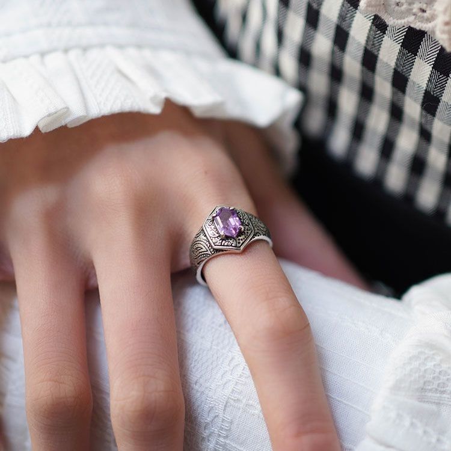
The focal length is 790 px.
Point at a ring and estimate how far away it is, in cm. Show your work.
Position in the image: (225, 236)
Opposite edges: (189, 257), (257, 217)
Apparent size = sqrt((257 - 189)^2 + (257 - 217)^2) = 79 px
True size ≈ 1.9 cm
Distance from the camera = focal length * true size / apparent size = 790 * 1.9 / 79 = 19.0 cm
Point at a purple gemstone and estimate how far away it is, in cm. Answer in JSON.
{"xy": [227, 222], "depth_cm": 18.9}
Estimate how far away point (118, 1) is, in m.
0.223
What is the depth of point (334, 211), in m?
0.265
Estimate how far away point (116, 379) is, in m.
0.176
